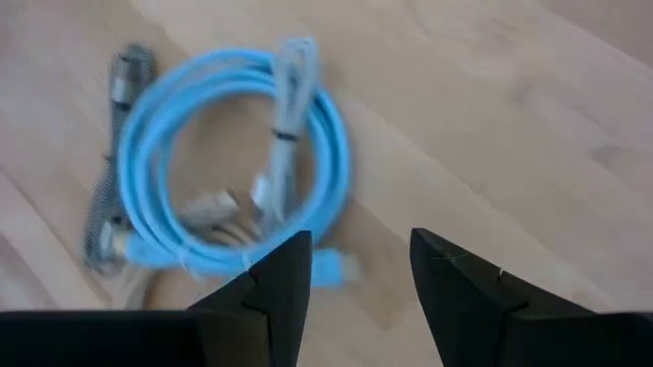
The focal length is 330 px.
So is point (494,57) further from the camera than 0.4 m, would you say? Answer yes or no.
no
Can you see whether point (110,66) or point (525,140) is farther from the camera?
point (110,66)
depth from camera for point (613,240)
around 0.158 m
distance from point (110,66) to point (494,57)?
around 0.274 m
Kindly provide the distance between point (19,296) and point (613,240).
around 0.442 m
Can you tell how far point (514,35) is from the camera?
around 0.170 m
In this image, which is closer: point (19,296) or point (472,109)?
point (472,109)
